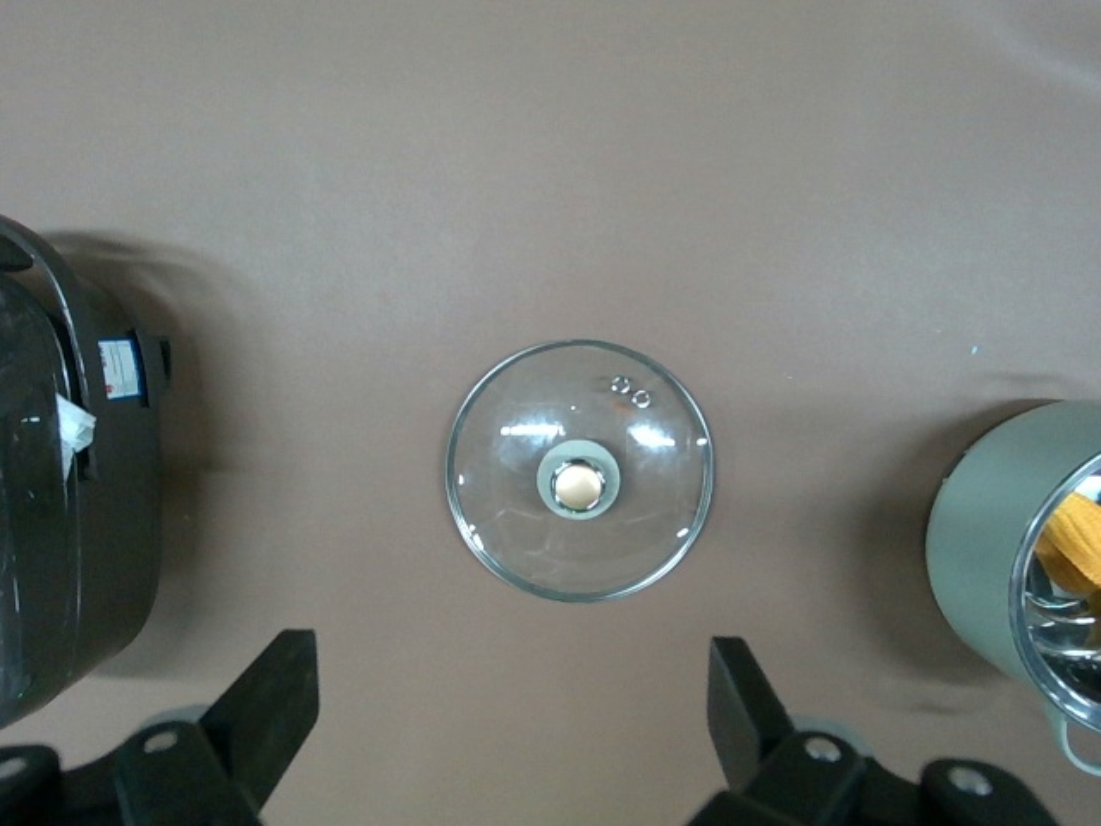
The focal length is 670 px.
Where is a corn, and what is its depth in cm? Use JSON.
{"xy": [1076, 542], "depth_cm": 52.3}
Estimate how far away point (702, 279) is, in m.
0.579
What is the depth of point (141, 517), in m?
0.551
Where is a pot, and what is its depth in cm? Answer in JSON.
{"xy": [991, 551], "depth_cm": 49.5}
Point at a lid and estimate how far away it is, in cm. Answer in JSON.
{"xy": [516, 515], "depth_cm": 61.1}
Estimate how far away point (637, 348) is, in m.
0.589
